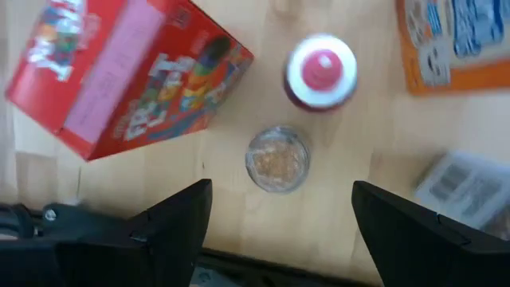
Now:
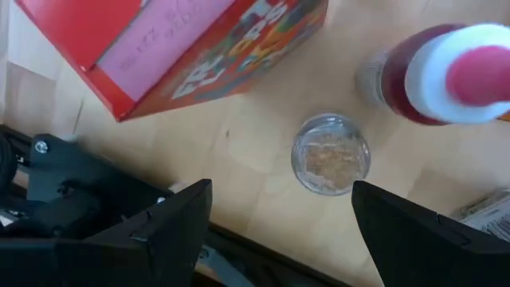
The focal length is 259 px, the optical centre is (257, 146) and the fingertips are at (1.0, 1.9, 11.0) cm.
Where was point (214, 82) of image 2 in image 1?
[163, 122]
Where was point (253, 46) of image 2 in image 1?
[182, 90]
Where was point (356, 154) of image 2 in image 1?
[291, 149]
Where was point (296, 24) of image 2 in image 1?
[215, 66]
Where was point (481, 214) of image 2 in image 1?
[429, 178]
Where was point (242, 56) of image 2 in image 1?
[176, 98]
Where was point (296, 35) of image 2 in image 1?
[225, 73]
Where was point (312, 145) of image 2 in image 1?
[256, 153]
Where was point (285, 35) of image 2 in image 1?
[210, 76]
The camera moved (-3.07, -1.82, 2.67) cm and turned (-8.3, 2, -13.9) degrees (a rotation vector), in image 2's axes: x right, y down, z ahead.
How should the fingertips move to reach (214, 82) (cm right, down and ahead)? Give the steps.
Same point in image 1: (163, 122)
Lens distortion: small
Without the rotation = (163, 122) rotated by (8.3, -2, 13.9) degrees = (163, 59)
Shift in x = 163 - 214 = -51 px
Pixels from centre = 163 - 257 = -94 px
Depth = (focal length * move right - pixels from centre * move ahead) / shift = (259 * (-3.07) - (-94) * 2.67) / (-51) = (-795.13 - (-250.98)) / (-51) = -544.15 / (-51) = 10.7 cm
Right of the camera = (x - centre x) * depth / focal length = (214 - 257) * 10.7 / 259 = -1.8 cm
Down from the camera = (y - centre y) * depth / focal length = (82 - 146) * 10.7 / 259 = -2.6 cm
Offset = (right, down, depth) - fingertips = (-1.8, -2.6, 10.7) - (1.0, 1.9, 11.0) = (-2.8, -4.5, -0.3) cm
Would the fingertips close on that exact spot? no
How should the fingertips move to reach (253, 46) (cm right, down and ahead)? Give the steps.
Same point in image 1: (182, 90)
Lens distortion: small
Without the rotation = (182, 90) rotated by (8.3, -2, 13.9) degrees = (190, 30)
Shift in x = 190 - 253 = -63 px
Pixels from centre = 190 - 257 = -67 px
Depth = (focal length * move right - pixels from centre * move ahead) / shift = (259 * (-3.07) - (-67) * 2.67) / (-63) = (-795.13 - (-178.89)) / (-63) = -616.24 / (-63) = 9.8 cm
Right of the camera = (x - centre x) * depth / focal length = (253 - 257) * 9.8 / 259 = -0.2 cm
Down from the camera = (y - centre y) * depth / focal length = (46 - 146) * 9.8 / 259 = -3.8 cm
Offset = (right, down, depth) - fingertips = (-0.2, -3.8, 9.8) - (1.0, 1.9, 11.0) = (-1.2, -5.7, -1.2) cm
Would the fingertips close on that exact spot? no
